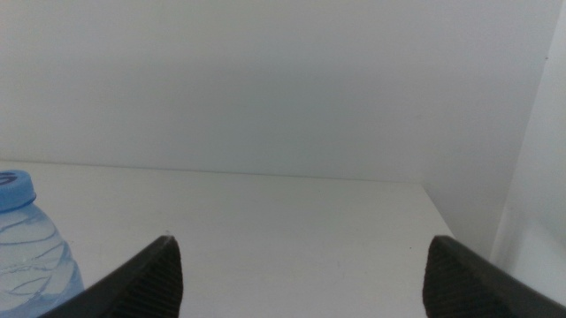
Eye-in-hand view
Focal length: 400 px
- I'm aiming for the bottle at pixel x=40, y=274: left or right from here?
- The lateral correction needed for the bottle at pixel x=40, y=274 is to the left.
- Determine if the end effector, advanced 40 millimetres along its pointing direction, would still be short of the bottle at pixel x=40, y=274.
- Yep.
